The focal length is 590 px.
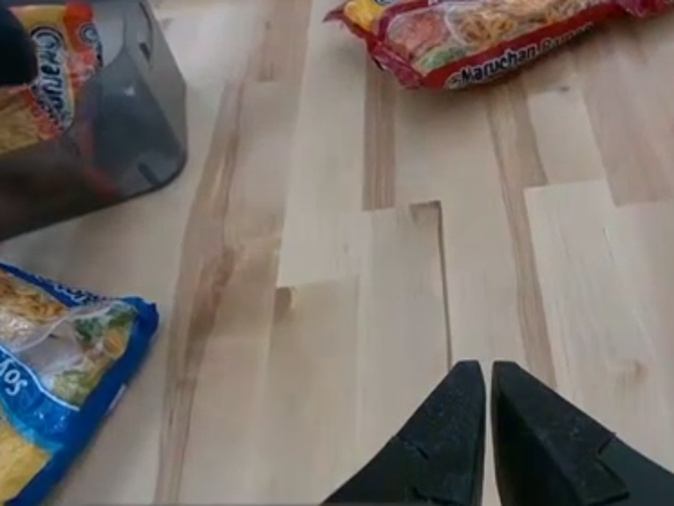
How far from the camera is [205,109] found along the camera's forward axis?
0.417 m

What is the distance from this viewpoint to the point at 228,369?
0.944 feet

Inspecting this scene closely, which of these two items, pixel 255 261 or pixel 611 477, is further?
pixel 255 261

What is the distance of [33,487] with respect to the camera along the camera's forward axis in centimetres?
25.8

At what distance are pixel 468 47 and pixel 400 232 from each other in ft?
0.383

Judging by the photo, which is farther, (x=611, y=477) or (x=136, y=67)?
(x=136, y=67)

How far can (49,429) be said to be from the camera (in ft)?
0.887

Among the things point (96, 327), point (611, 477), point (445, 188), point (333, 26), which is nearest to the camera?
point (611, 477)

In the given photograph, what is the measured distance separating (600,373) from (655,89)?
0.601ft

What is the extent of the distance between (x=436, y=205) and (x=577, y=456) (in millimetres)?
254

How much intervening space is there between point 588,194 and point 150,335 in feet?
0.756

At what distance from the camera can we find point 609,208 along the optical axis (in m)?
0.278

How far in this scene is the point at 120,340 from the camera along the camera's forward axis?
0.945ft

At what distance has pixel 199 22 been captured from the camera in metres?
0.488

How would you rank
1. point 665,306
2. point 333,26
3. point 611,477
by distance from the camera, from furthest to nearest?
point 333,26, point 665,306, point 611,477

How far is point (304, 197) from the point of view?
341mm

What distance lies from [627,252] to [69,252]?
30.9 centimetres

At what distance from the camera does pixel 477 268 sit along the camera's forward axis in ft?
0.920

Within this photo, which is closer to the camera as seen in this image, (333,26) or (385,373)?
(385,373)

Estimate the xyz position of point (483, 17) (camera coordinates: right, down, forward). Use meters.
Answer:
(0.086, -0.138, 0.341)

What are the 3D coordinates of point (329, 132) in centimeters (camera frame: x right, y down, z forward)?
(-0.3, -7.3, 36.9)

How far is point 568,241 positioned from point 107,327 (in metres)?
0.221

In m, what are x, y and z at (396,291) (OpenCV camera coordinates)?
(0.030, 0.019, 0.286)
